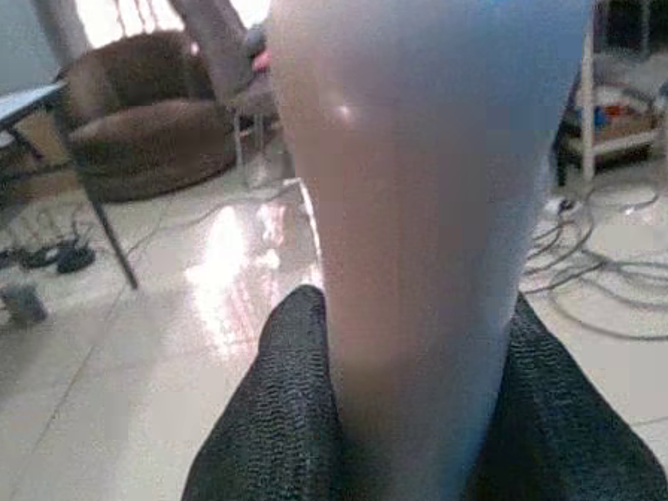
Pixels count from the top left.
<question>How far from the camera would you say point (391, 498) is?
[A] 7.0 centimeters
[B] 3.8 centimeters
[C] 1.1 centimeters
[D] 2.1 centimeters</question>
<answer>A</answer>
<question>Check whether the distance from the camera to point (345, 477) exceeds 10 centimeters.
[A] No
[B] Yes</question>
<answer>A</answer>
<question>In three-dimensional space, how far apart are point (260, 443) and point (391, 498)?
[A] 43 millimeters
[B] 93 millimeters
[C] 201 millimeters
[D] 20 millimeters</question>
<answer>D</answer>
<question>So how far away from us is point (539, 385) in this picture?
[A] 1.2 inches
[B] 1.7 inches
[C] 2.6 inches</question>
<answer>C</answer>
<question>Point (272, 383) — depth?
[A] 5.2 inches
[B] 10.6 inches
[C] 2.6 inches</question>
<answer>C</answer>
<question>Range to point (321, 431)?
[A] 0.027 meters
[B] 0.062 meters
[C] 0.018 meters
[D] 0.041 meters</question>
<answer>B</answer>
